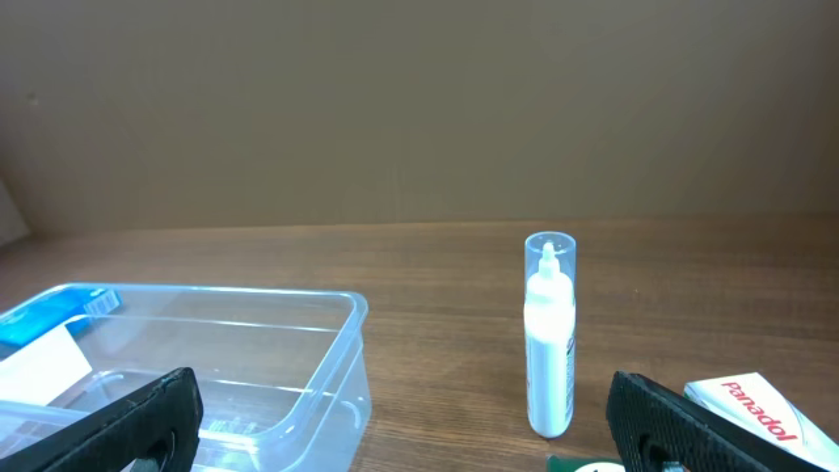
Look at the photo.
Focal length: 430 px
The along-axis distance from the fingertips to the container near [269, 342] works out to 0.204 m.
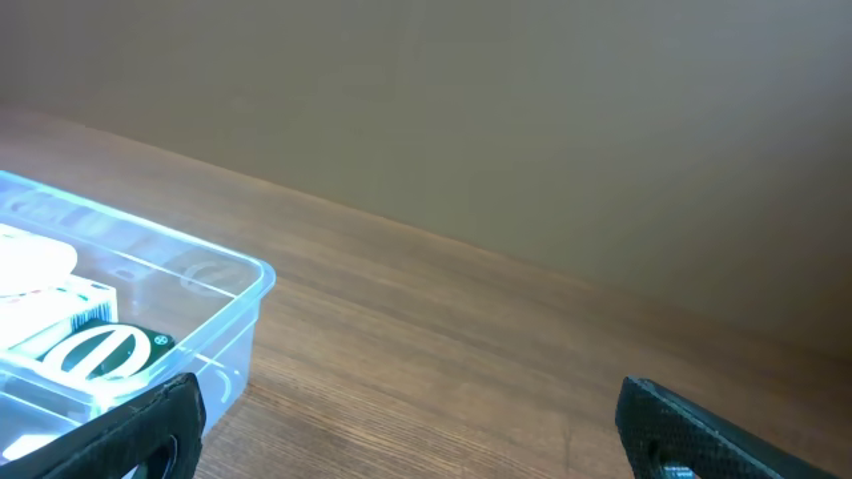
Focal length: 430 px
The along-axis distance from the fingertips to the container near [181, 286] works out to 0.209 m.
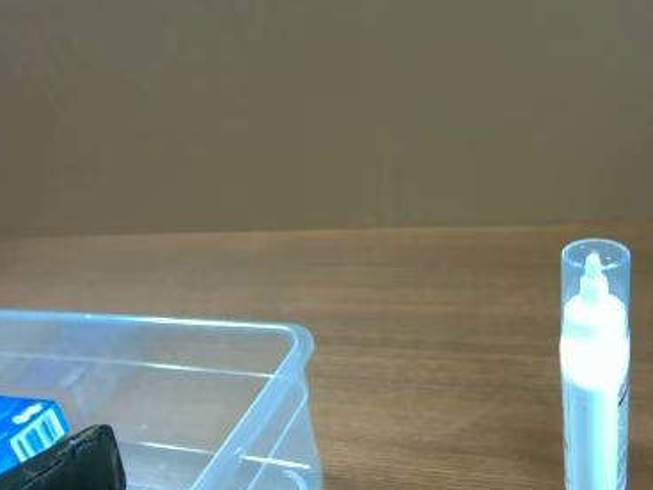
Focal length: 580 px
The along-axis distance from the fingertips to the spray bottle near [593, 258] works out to 0.153 m.
